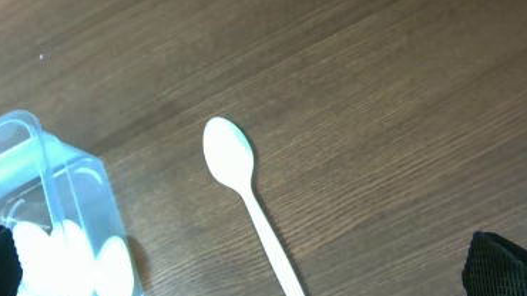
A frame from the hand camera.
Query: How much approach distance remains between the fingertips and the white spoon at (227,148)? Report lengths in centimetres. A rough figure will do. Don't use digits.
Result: twenty-four centimetres
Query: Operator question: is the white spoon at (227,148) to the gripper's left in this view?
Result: yep
